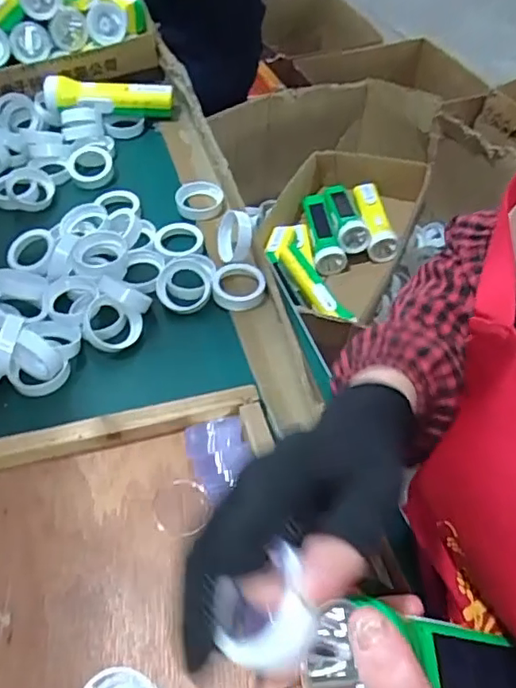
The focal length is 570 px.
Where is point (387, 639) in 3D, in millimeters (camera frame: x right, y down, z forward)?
(49, 113, 220)

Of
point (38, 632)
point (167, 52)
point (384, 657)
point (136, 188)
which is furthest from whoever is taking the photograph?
point (167, 52)

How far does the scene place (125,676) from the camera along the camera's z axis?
0.326 meters

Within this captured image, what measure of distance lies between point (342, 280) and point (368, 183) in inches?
7.67

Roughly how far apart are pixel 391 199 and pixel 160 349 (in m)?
0.667

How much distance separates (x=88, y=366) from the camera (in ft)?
1.760

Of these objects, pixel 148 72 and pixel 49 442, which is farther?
pixel 148 72

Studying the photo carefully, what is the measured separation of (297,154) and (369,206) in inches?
11.66

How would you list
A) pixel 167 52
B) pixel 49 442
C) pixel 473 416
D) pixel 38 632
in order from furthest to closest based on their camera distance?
pixel 167 52, pixel 49 442, pixel 38 632, pixel 473 416

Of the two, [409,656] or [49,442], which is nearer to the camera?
[409,656]

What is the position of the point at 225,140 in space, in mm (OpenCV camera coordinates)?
(-65, -398, 1123)

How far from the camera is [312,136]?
1.235m

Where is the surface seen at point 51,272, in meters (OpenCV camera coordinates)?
(-0.214, -0.074, 0.583)

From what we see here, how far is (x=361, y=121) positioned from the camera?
117.4cm

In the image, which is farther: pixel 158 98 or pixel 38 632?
pixel 158 98

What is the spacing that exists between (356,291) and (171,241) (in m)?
0.475

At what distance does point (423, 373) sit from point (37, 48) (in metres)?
0.785

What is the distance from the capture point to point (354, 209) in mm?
1087

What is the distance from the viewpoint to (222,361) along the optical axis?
1.868 ft

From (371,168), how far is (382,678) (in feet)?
3.212

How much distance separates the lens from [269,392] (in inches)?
19.75

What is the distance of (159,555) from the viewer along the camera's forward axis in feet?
1.370

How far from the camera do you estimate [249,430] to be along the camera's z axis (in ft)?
1.555
